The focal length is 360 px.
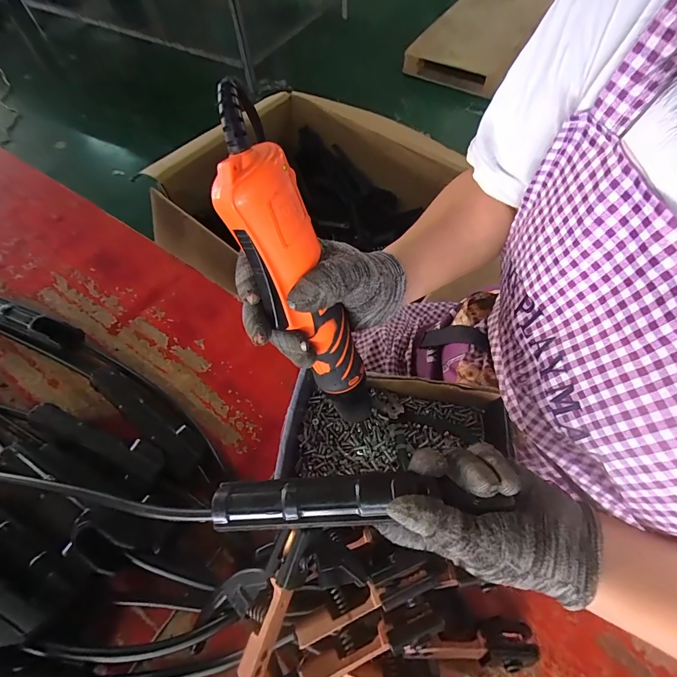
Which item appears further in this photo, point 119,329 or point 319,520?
point 119,329

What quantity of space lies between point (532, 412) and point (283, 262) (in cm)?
22.1

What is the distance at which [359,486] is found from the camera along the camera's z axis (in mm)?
251

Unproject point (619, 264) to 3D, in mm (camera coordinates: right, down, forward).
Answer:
(161, -43, 211)

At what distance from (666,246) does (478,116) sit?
6.868 feet

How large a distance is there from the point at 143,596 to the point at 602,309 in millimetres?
404

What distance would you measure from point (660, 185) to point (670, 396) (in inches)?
4.16

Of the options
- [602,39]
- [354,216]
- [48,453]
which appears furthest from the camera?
[354,216]

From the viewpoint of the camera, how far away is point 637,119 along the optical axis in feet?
0.642

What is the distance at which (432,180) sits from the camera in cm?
97.7

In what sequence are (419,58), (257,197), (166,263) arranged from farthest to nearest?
(419,58) → (166,263) → (257,197)

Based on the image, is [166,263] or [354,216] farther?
[354,216]

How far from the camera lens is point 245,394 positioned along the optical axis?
0.408 m

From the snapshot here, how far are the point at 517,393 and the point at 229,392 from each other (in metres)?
0.289

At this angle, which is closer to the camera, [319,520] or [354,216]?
[319,520]

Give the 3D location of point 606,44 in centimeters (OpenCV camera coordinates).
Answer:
(14.9, -16.4, 20.2)

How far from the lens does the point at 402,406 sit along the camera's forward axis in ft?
1.233

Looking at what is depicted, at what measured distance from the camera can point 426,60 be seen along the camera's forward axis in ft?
6.881

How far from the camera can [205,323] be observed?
447mm

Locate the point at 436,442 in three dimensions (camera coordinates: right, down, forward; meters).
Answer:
(0.098, 0.103, 0.367)

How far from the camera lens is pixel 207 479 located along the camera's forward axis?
352 mm

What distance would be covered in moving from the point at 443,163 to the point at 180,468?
0.965 metres

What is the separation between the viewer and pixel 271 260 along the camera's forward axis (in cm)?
20.4
